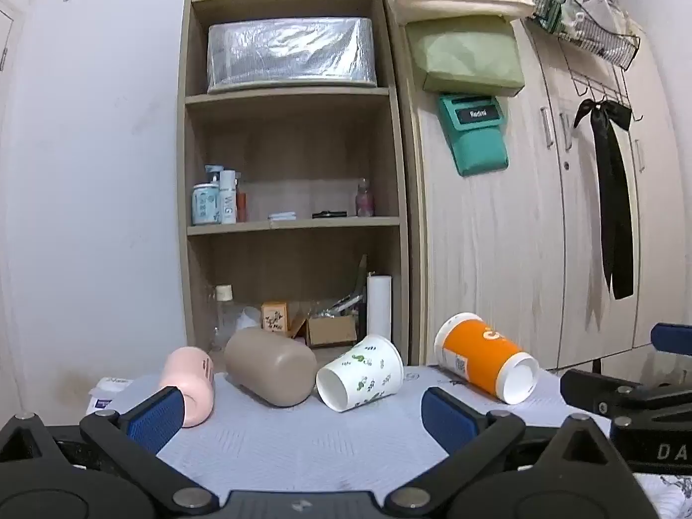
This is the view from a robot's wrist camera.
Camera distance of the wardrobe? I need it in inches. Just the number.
27.8
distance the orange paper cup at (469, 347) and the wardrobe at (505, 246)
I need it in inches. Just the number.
16.5
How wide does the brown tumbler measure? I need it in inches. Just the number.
2.8
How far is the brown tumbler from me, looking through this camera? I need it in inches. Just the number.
15.2
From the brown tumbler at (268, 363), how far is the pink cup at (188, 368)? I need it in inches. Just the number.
3.3
